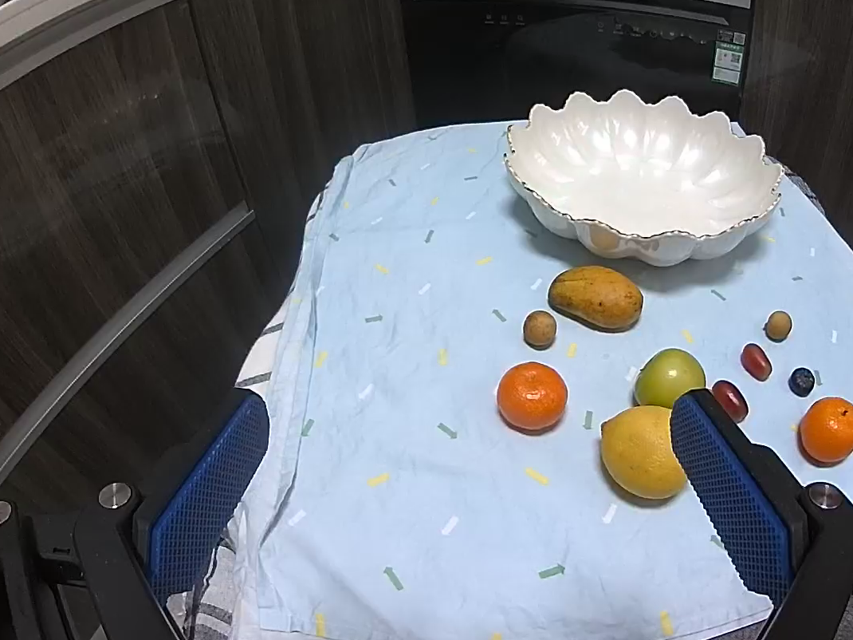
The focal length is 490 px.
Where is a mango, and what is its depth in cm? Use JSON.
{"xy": [595, 299], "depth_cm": 36.4}
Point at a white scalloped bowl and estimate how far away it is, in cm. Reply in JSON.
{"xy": [643, 178], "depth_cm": 52.8}
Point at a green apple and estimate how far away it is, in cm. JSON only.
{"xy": [669, 377], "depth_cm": 28.6}
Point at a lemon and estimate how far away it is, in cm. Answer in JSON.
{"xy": [639, 453], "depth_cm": 24.6}
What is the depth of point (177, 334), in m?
0.587
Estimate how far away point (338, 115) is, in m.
0.800
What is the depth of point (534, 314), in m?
0.364
